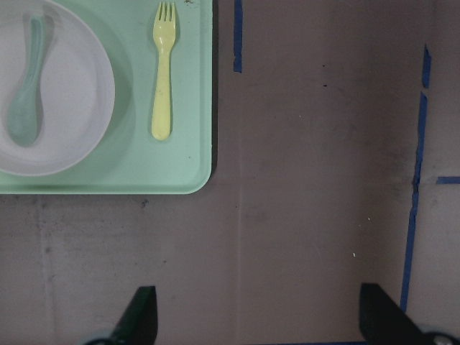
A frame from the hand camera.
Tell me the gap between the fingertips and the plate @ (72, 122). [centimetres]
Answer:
33.3 centimetres.
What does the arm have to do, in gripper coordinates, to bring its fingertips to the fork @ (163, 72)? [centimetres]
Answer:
9.3 centimetres left; 15.4 centimetres up; 24.5 centimetres forward.
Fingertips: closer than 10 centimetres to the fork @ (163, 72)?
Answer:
Nope.
